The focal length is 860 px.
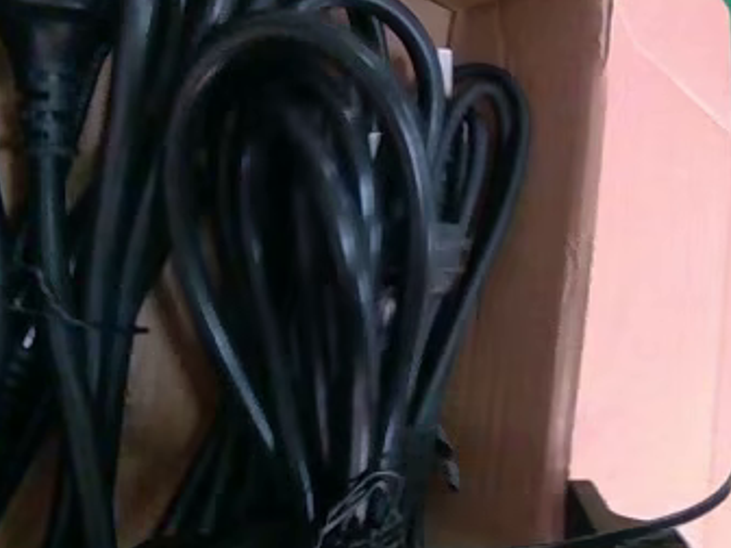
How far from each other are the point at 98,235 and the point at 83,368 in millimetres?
25

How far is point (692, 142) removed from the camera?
0.299 metres

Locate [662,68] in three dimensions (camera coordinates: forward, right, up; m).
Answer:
(0.267, 0.096, 0.066)

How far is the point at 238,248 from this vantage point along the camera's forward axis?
0.502 feet

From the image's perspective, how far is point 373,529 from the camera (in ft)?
0.447

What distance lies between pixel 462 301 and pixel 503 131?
1.74 inches

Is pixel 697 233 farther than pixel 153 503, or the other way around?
pixel 697 233

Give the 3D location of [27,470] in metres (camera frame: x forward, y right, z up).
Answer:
(0.178, -0.068, -0.039)

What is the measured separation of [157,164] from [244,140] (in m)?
0.019

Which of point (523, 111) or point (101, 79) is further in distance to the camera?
point (523, 111)

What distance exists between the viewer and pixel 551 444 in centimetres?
20.6

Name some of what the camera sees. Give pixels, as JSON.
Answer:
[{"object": "box wall", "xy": [653, 270]}]

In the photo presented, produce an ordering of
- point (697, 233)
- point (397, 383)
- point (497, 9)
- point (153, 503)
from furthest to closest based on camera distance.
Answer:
point (697, 233)
point (497, 9)
point (153, 503)
point (397, 383)

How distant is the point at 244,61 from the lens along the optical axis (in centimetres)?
14.6

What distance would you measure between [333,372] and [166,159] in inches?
1.85

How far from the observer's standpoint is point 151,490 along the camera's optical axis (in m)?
0.196

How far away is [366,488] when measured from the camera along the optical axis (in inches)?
5.47

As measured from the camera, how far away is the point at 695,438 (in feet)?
1.048
